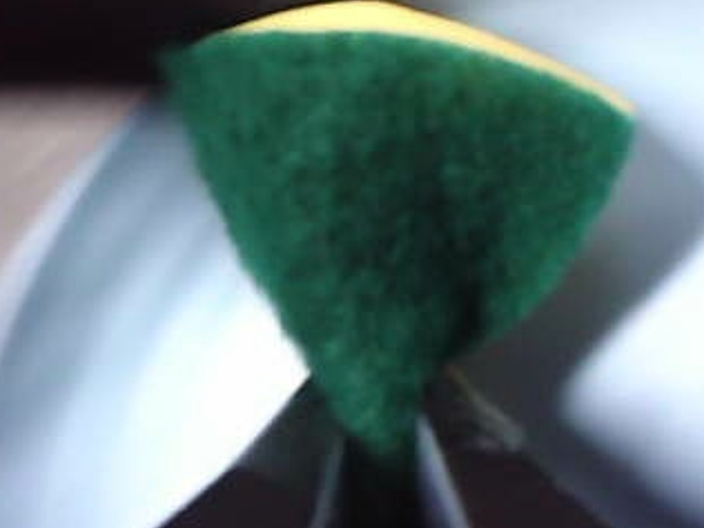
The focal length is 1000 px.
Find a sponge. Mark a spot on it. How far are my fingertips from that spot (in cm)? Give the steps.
Where the fingertips would meet: pixel (377, 378), depth ≈ 13.4 cm
Sponge: pixel (408, 170), depth ≈ 12.0 cm
Ahead = object depth - fingertip depth = 12.0 - 13.4 = -1.4 cm
Right of the fingertips ≈ 0.4 cm
Down from the fingertips ≈ -2.8 cm
Straight-line distance = sqrt(ahead^2 + right^2 + down^2) = sqrt((-1.4)^2 + 0.4^2 + (-2.8)^2) = 3.2 cm
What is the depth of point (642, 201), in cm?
23.1
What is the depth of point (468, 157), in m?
0.125
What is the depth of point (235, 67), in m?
0.127
